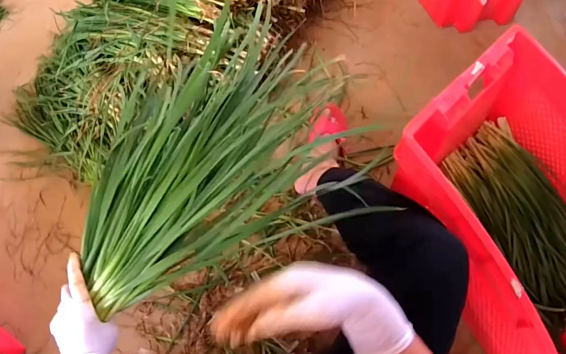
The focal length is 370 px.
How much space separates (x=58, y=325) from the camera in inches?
14.18

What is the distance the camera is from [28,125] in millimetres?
905

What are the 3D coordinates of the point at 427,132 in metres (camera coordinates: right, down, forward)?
(0.226, -0.063, 0.541)

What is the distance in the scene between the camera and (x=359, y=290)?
0.329m

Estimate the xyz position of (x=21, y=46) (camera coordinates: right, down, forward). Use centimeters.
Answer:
(-92.3, -47.2, 103.3)

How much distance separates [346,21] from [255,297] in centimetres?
92.7

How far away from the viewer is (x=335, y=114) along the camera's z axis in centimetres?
88.4

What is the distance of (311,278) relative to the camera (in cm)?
32.6

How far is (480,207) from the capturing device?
715 mm

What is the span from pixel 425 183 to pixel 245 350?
0.476m

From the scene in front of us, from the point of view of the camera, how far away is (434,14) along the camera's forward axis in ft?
3.277

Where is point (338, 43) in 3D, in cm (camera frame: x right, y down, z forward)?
(16.9, -36.6, 100.0)

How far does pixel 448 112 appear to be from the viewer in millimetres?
561

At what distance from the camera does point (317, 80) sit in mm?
944
